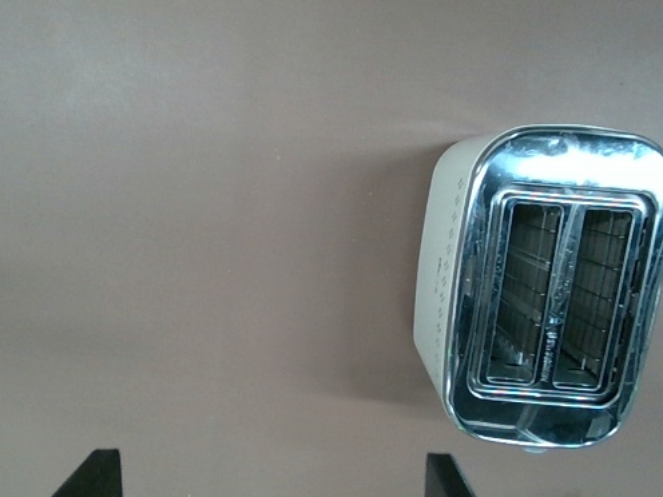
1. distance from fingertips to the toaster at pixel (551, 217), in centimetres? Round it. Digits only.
31
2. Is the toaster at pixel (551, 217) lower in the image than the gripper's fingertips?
no
